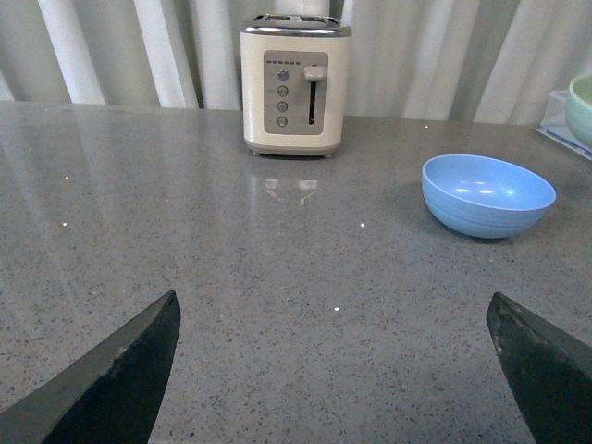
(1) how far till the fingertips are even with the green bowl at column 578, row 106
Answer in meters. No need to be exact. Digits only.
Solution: 0.33
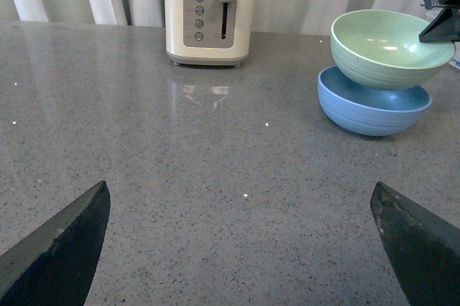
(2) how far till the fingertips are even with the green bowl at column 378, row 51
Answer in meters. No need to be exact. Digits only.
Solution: 0.35
